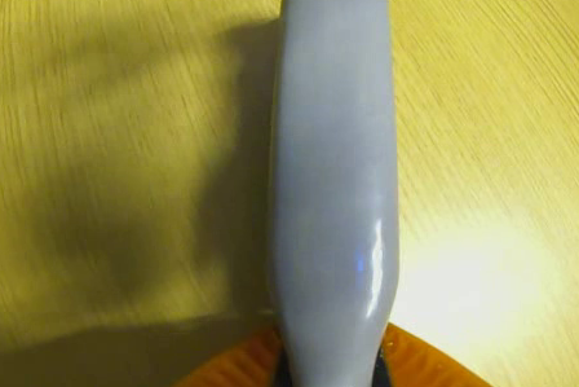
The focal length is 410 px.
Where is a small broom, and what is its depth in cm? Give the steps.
Pixel: (336, 163)
Edge pixels: (273, 276), (398, 276)
Span in pixels = 398 - 273 = 125 px
Physical span ≈ 2.8 cm
Depth = focal length · physical span / span in pixels = 410 · 2.8 / 125 = 9.2 cm
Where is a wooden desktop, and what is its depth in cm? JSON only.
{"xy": [23, 122], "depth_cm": 13.0}
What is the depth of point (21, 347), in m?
0.10
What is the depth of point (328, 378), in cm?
8.0
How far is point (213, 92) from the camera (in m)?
0.14
